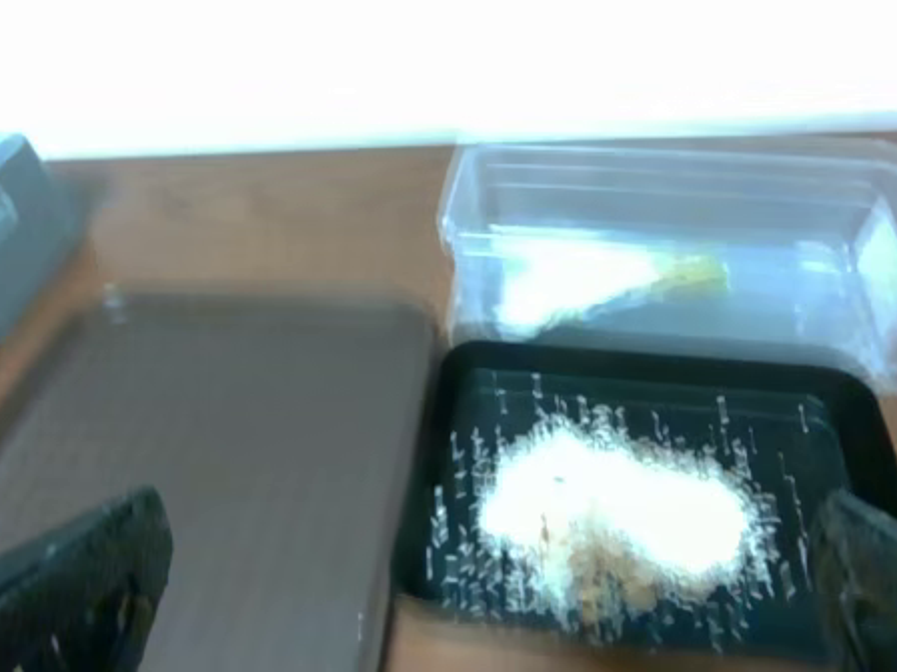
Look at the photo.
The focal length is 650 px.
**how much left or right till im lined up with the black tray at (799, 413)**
Right by 8.1 in

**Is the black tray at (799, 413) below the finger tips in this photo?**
No

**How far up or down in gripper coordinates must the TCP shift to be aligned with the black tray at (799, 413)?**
Down by 6.5 in

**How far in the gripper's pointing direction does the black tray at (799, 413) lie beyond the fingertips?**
About 11.2 in

